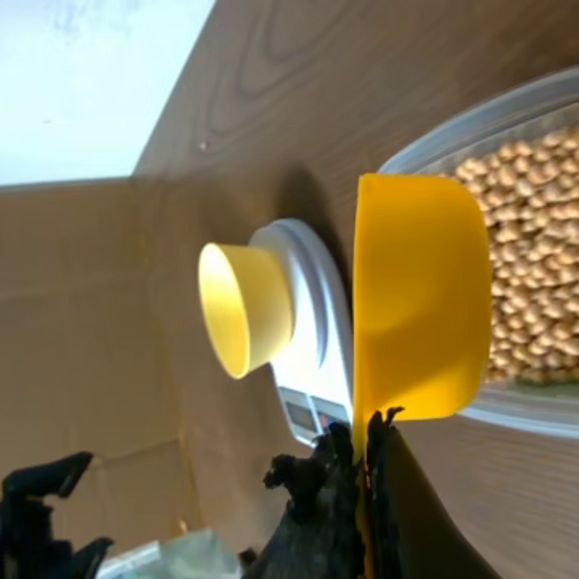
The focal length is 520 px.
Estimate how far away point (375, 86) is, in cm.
35.1
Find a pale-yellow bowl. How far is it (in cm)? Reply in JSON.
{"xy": [245, 288], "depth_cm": 40.9}
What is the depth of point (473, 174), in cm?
21.6
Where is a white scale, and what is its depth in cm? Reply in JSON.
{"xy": [312, 361], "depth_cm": 43.8}
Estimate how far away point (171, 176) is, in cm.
85.8
